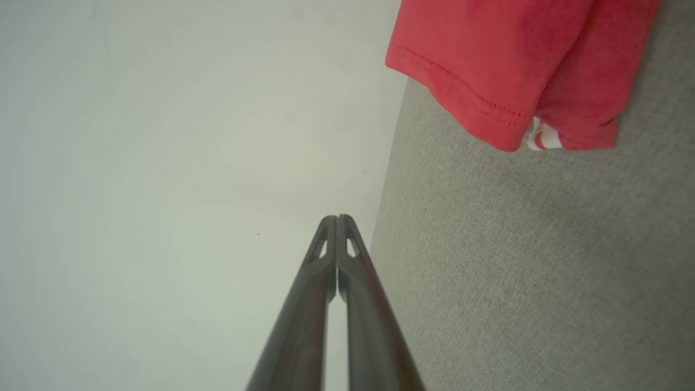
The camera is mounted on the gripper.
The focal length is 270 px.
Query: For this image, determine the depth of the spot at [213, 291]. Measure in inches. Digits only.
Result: 26.6
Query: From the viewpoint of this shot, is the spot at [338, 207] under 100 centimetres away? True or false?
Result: true
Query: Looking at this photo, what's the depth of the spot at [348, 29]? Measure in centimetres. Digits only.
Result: 50.5
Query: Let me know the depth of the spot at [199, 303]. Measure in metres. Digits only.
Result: 0.686
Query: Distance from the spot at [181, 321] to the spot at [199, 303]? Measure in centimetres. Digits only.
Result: 9.1
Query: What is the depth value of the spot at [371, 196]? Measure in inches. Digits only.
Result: 24.4
